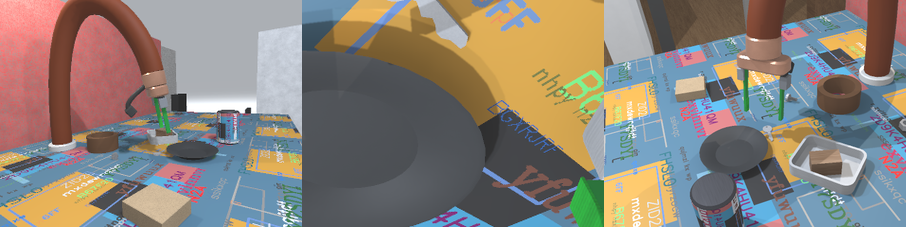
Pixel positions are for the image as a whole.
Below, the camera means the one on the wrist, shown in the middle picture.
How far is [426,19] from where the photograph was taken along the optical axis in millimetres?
145

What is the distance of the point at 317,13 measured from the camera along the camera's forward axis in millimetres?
137

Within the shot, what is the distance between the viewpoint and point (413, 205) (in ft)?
0.74

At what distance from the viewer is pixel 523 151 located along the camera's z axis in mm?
215
